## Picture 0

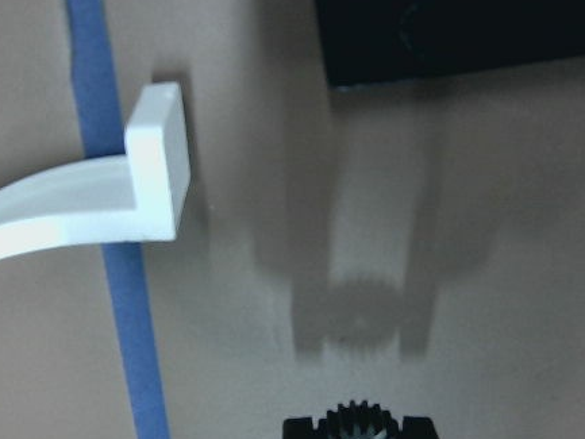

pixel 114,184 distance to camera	0.136 meters.
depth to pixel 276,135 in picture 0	0.144 meters.
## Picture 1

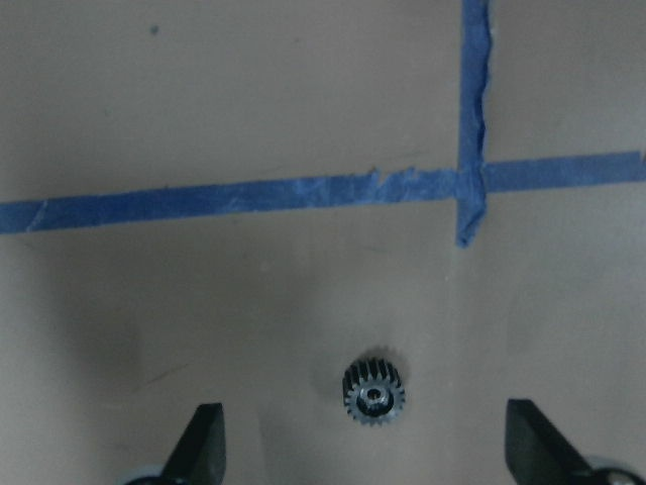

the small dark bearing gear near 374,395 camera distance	0.169 meters.
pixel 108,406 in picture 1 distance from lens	0.172 meters.
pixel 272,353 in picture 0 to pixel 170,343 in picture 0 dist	0.028 meters.
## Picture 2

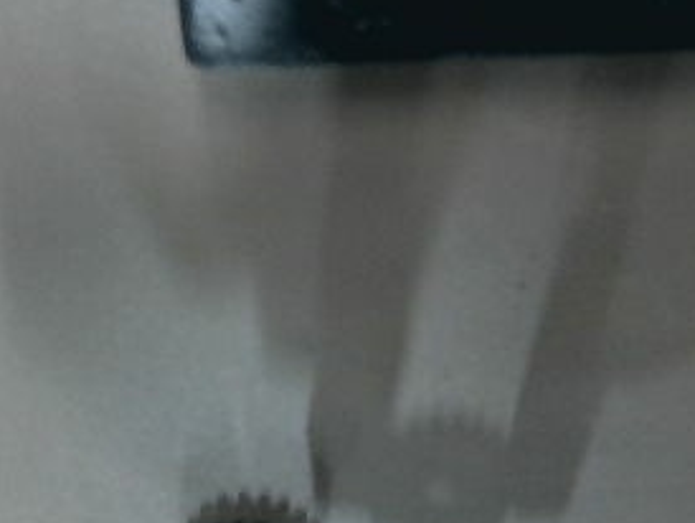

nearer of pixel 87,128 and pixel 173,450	Pixel 87,128.
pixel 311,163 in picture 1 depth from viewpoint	0.148 meters.
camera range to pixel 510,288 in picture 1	0.164 meters.
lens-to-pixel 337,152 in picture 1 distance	0.147 meters.
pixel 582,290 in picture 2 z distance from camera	0.153 meters.
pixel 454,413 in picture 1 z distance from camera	0.180 meters.
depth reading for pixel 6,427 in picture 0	0.192 meters.
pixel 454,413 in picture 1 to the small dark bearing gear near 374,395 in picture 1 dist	0.035 meters.
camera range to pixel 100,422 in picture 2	0.165 meters.
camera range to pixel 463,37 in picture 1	0.139 meters.
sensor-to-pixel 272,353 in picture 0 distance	0.175 meters.
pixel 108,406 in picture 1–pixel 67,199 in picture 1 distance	0.078 meters.
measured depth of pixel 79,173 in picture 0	0.144 meters.
